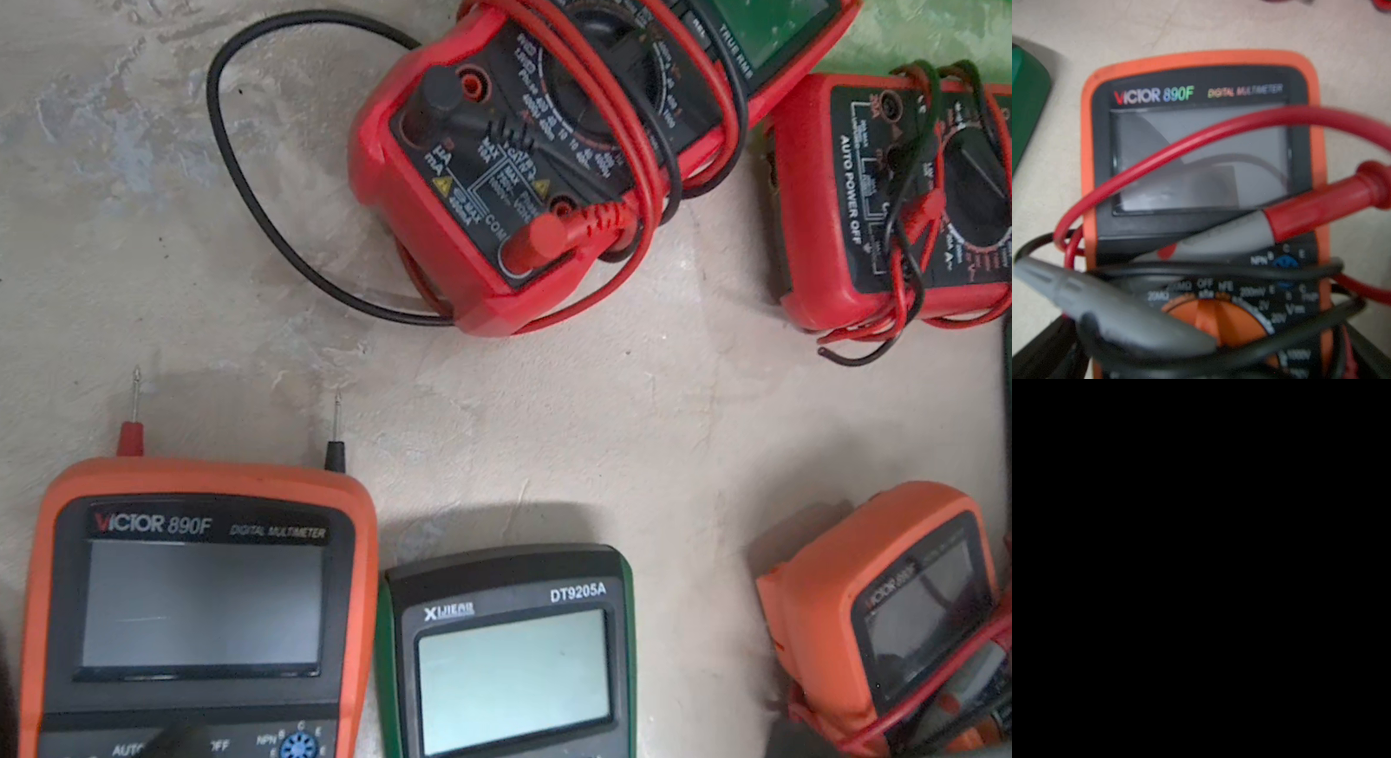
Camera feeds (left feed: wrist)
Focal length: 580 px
Tell me how much farther the gripper must advance to line up with the green meter at pixel (515, 686). About 6.4 cm
I'd like the distance from the camera to the red meter at pixel (947, 198). About 22.0 cm
Please report the left/right offset of the orange meter at pixel (197, 586) from the gripper. Left 7.1 cm
What vertical correction in the tool frame aligns the tool tip with the red meter at pixel (947, 198)? Up 6.0 cm
Would moving the gripper 2 cm in its pointing direction leave it still before the orange meter at pixel (197, 586)? (yes/no) Yes
How big is the sideways gap from the hand to the green meter at pixel (515, 686), and which way? Right 0.8 cm
How should I move, left or right, to get my gripper in line with the red meter at pixel (947, 198)? Right
